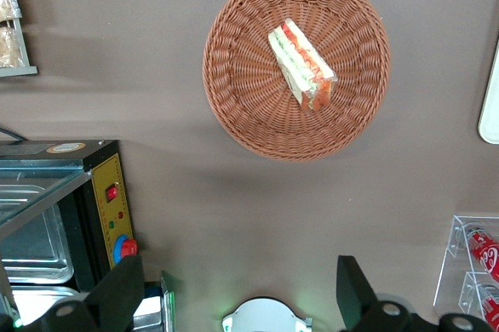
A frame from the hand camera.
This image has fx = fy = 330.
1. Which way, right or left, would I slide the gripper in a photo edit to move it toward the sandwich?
right
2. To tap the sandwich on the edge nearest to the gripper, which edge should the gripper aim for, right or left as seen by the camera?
left
